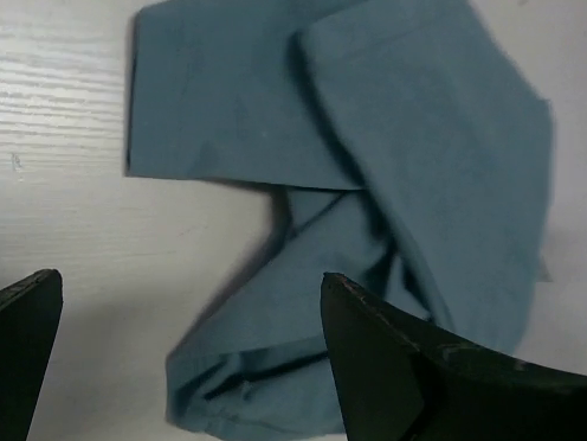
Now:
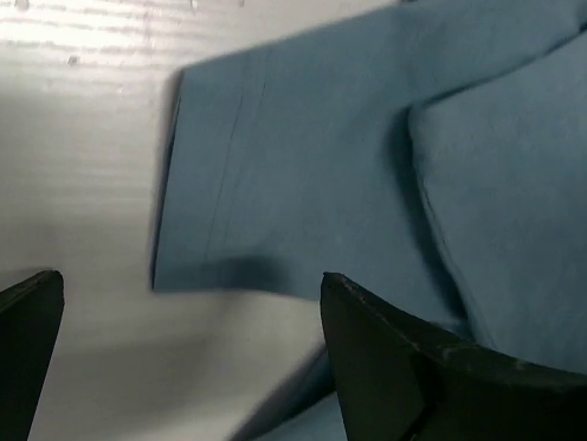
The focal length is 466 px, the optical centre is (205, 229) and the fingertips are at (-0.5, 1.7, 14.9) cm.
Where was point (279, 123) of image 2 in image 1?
[210, 48]
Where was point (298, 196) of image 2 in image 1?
[231, 102]
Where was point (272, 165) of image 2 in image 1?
[209, 79]
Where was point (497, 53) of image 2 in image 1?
out of view
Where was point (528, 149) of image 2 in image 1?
[382, 56]
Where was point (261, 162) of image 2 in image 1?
[200, 77]
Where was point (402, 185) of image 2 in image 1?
[301, 88]
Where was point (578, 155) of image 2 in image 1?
[417, 61]
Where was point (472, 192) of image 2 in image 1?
[351, 88]
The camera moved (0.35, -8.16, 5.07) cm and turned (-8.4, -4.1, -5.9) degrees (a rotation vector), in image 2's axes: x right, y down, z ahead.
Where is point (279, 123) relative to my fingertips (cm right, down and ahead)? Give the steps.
Same point in image 1: (210, 48)
Lens distortion: small
With the camera's turn undone = (210, 48) rotated by (8.4, 4.1, 5.9) degrees = (269, -34)
Parallax in y = -34 − 123 = -157 px
Pixels from centre = -34 − 229 = -263 px
Depth = (focal length × move down − pixels from centre × move ahead) ÷ parallax = (466 × (-8.16) − (-263) × 5.07) ÷ (-157) = (-3802.56 − (-1333.41)) ÷ (-157) = -2469.15 ÷ (-157) = 15.7 cm
Right of the camera = (x − centre x) × depth ÷ focal length = (279 − 205) × 15.7 ÷ 466 = 2.5 cm
Down from the camera = (y − centre y) × depth ÷ focal length = (123 − 229) × 15.7 ÷ 466 = -3.6 cm
Offset = (right, down, depth) − fingertips = (2.5, -3.6, 15.7) − (-0.5, 1.7, 14.9) = (3.0, -5.3, 0.8) cm
If I closed now, would that point be between the fingertips? no
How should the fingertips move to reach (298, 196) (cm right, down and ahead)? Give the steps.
Same point in image 1: (231, 102)
Lens distortion: small
With the camera's turn undone = (231, 102) rotated by (8.4, 4.1, 5.9) degrees = (284, 29)
Parallax in y = 29 − 196 = -167 px
Pixels from centre = 29 − 229 = -200 px
Depth = (focal length × move down − pixels from centre × move ahead) ÷ parallax = (466 × (-8.16) − (-200) × 5.07) ÷ (-167) = (-3802.56 − (-1014)) ÷ (-167) = -2788.56 ÷ (-167) = 16.7 cm
Right of the camera = (x − centre x) × depth ÷ focal length = (298 − 205) × 16.7 ÷ 466 = 3.3 cm
Down from the camera = (y − centre y) × depth ÷ focal length = (196 − 229) × 16.7 ÷ 466 = -1.2 cm
Offset = (right, down, depth) − fingertips = (3.3, -1.2, 16.7) − (-0.5, 1.7, 14.9) = (3.8, -2.9, 1.8) cm
If I closed now, would that point be between the fingertips? no
